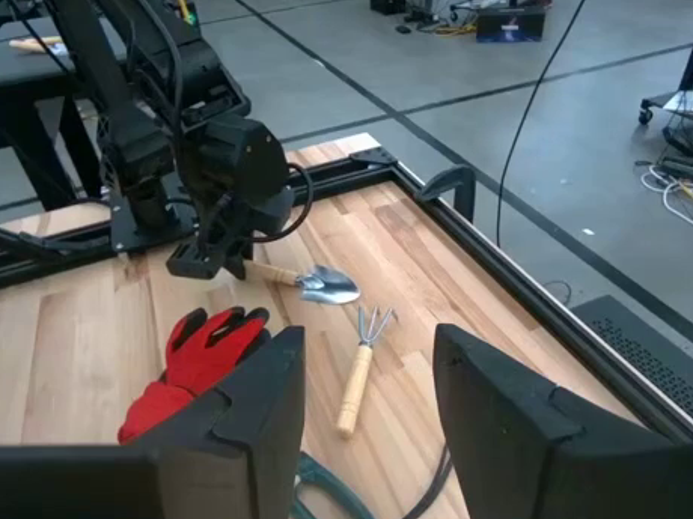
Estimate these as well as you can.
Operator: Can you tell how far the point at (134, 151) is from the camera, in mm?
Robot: 592mm.
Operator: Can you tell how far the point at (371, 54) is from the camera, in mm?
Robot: 4224mm.
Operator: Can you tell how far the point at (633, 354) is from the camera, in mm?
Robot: 682mm.
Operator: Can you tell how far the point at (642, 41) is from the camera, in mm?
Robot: 3966mm.
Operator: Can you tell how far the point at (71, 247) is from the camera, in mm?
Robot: 648mm.
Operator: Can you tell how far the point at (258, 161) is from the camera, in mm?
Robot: 445mm.
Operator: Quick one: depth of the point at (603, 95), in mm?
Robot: 3204mm.
